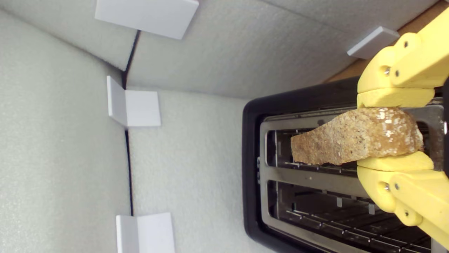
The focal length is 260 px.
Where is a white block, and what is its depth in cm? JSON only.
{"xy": [159, 17], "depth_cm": 37.3}
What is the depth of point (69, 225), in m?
0.30
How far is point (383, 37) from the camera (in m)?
0.49
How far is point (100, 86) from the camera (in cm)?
44.2
